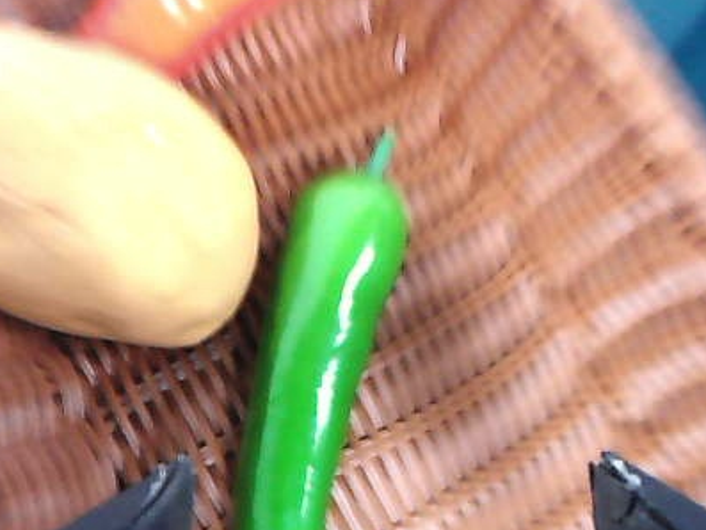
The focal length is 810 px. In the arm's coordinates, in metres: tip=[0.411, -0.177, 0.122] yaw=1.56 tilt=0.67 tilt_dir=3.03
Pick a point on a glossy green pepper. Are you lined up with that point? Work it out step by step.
Glossy green pepper: at (313, 427)
Where the gripper would land, going straight down: (368, 521)
Gap right in the image ≈ -0.015 m
Gap up in the image ≈ 0.022 m
Image right, in the arm's axes = (cos(yaw), sin(yaw)) = (cos(1.56), sin(1.56)) = (0.011, 1.000)
Image up, in the arm's axes = (-sin(yaw), cos(yaw)) = (-1.000, 0.011)
Move = gap right × image right + gap up × image up = -0.015 × (0.011, 1.000) + 0.022 × (-1.000, 0.011) = (-0.022, -0.015) m
Goal = tip + move = (0.411, -0.177) + (-0.022, -0.015) = (0.389, -0.192) m
Distance to move = √((-0.022)² + (-0.015)²) = 0.027 m
Lined up (within 0.02 m)? 0.027 ≥ 0.02, so no
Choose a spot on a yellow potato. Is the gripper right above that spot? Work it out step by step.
Yellow potato: at (47, 185)
Where the gripper would land, going straight down: (368, 521)
Gap right in the image ≈ -0.074 m
Gap up in the image ≈ 0.068 m
Image right, in the arm's axes = (cos(yaw), sin(yaw)) = (cos(1.56), sin(1.56)) = (0.011, 1.000)
Image up, in the arm's axes = (-sin(yaw), cos(yaw)) = (-1.000, 0.011)
Move = gap right × image right + gap up × image up = -0.074 × (0.011, 1.000) + 0.068 × (-1.000, 0.011) = (-0.069, -0.073) m
Goal = tip + move = (0.411, -0.177) + (-0.069, -0.073) = (0.342, -0.250) m
Distance to move = √((-0.069)² + (-0.073)²) = 0.100 m
Lined up (within 0.02 m)? 0.100 ≥ 0.02, so no
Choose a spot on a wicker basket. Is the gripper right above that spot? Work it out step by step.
Wicker basket: at (561, 338)
Where the gripper would land, going straight down: (368, 521)
Gap right in the image ≈ 0.058 m
Gap up in the image ≈ 0.054 m
Image right, in the arm's axes = (cos(yaw), sin(yaw)) = (cos(1.56), sin(1.56)) = (0.011, 1.000)
Image up, in the arm's axes = (-sin(yaw), cos(yaw)) = (-1.000, 0.011)
Move = gap right × image right + gap up × image up = 0.058 × (0.011, 1.000) + 0.054 × (-1.000, 0.011) = (-0.053, 0.059) m
Goal = tip + move = (0.411, -0.177) + (-0.053, 0.059) = (0.358, -0.118) m
Distance to move = √((-0.053)² + 0.059²) = 0.079 m
Lined up (within 0.02 m)? 0.079 ≥ 0.02, so no
